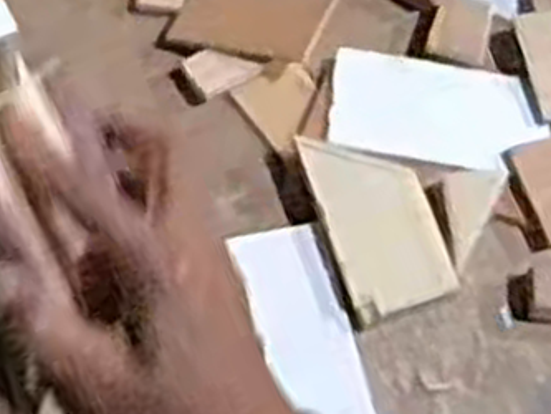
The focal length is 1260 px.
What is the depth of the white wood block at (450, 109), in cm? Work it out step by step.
Edge pixels: (330, 97), (549, 133)
Actual span ≈ 12.9 cm
Span in the image = sqrt((549 - 330)^2 + (133 - 97)^2) = 222 px
Depth = focal length * actual span / span in the image = 1260 * 12.9 / 222 = 73.2 cm
